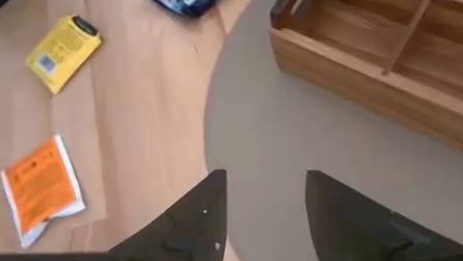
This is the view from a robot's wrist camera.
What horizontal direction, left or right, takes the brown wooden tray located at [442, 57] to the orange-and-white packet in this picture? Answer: left
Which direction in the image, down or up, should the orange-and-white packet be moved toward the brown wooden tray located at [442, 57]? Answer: up
